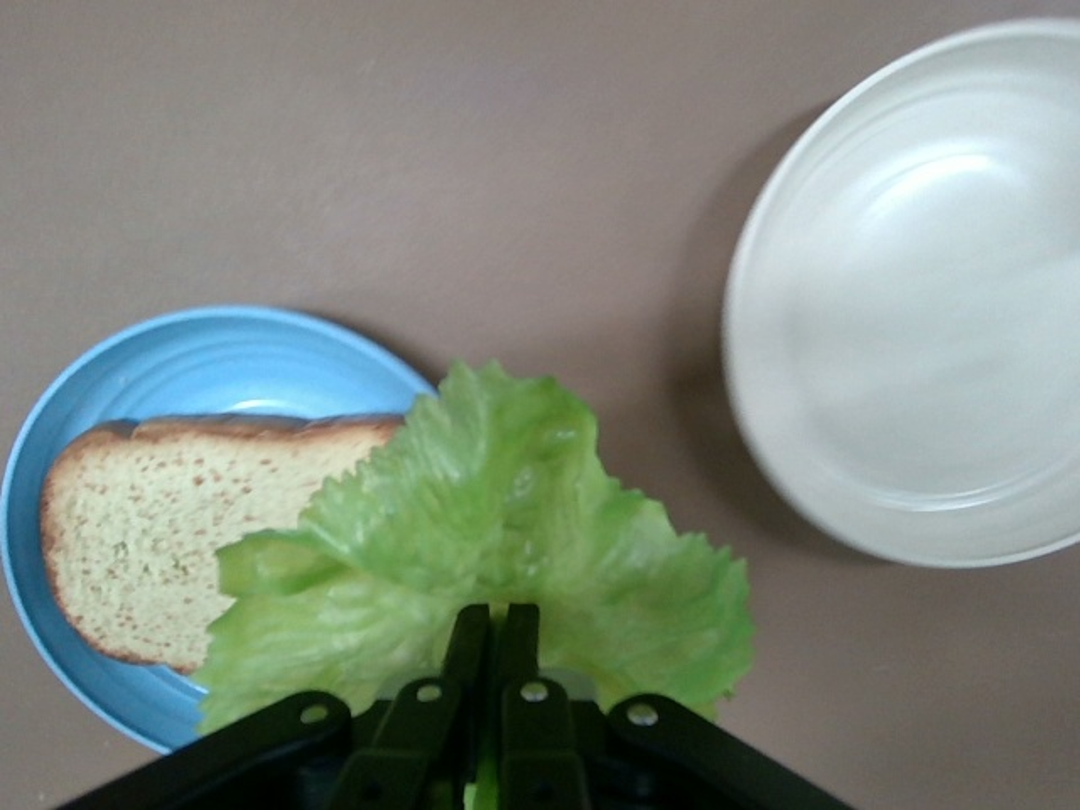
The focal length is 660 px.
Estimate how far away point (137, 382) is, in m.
0.263
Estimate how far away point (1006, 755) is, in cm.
31.1
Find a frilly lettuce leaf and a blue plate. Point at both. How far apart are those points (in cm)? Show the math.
Frilly lettuce leaf: at (490, 502), depth ≈ 15.4 cm
Blue plate: at (215, 358), depth ≈ 26.1 cm
Difference in the image plane ≈ 12.7 cm
Depth difference = 26.1 − 15.4 = 10.7 cm
Straight-line distance = √(difference in the image plane² + depth difference²) = √(12.7² + 10.7²) = 16.6 cm
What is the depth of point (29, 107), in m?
0.254
